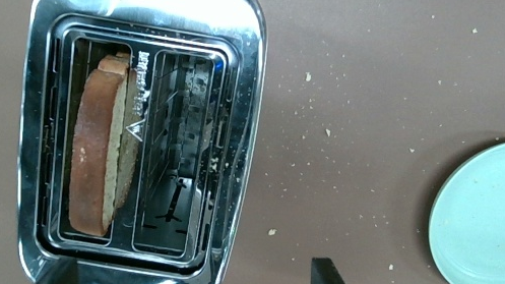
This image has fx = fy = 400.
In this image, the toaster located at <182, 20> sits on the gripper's left.
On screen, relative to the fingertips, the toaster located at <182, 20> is higher.
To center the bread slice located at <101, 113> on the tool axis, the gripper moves 5.4 cm left and 6.0 cm up.
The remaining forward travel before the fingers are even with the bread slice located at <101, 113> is 5.3 cm.
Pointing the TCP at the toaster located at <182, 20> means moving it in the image up.
